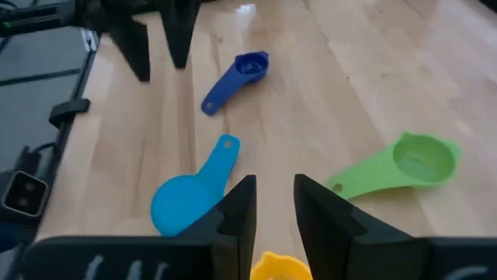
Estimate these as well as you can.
### How much higher or lower than the tool line is the yellow cup at (276,267), as seen by the wrist camera, in meters? Round it.
Offset is 0.12 meters down.

### How far ahead of the fingertips, along the approach axis, is the yellow cup at (276,267), in meters? Round it.
The yellow cup at (276,267) is 0.07 meters ahead.

### Which way should the end effector shift to line up with the yellow cup at (276,267), left or right?
Going by the photo, right.

